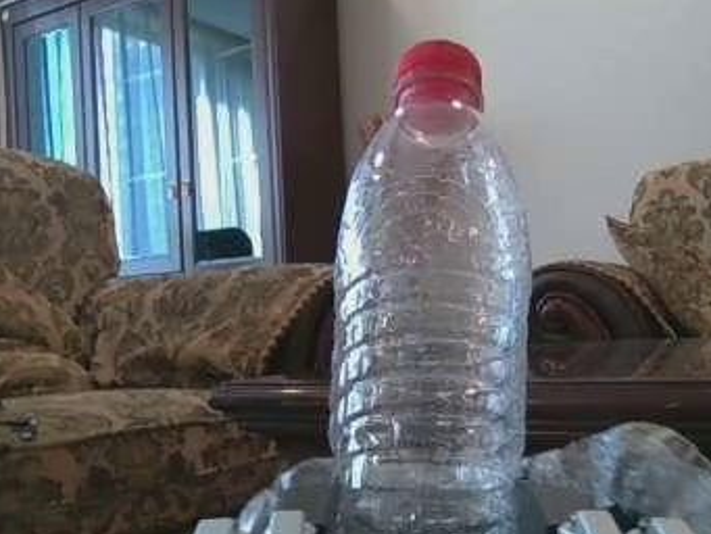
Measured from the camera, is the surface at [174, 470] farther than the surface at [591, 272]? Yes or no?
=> no
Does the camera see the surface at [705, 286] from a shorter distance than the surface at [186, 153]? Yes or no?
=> yes
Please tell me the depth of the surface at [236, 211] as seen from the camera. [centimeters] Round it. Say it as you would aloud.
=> two hundred eighty-nine centimetres
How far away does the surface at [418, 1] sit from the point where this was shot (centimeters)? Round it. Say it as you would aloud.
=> two hundred ninety-two centimetres
